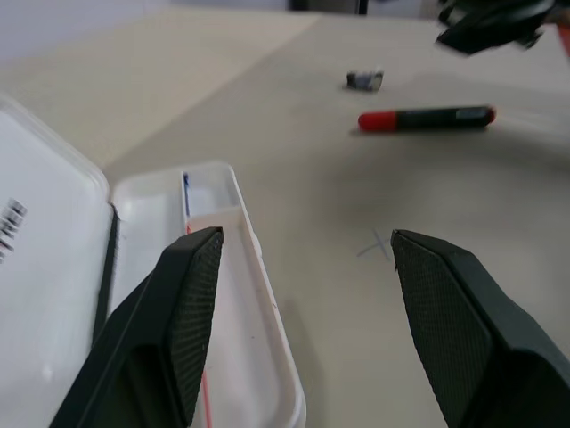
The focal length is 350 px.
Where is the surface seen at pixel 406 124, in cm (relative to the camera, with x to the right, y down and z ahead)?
(12.3, -9.2, 35.5)

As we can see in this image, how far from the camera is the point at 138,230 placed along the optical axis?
0.25 m

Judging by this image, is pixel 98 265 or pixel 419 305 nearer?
pixel 419 305

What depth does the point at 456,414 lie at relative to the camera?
0.224 ft

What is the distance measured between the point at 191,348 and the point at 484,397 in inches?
2.16

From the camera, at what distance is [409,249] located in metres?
0.09

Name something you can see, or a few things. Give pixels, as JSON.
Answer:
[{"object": "red marker", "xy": [426, 119]}]

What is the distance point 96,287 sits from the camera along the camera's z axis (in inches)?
7.93

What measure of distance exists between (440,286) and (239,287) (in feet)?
0.50

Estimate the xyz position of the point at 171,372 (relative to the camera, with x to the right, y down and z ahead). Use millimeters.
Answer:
(-20, 27, 60)

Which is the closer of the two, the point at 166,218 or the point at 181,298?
the point at 181,298

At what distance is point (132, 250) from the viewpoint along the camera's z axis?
0.23 meters

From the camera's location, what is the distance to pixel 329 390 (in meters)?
0.17

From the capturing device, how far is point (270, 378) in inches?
6.79

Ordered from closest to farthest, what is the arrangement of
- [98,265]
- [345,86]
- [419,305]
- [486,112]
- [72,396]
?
[72,396], [419,305], [98,265], [486,112], [345,86]

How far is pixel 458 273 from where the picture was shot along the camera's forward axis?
70 mm

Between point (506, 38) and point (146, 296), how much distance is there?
0.32 m

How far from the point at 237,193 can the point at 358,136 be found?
16.2cm
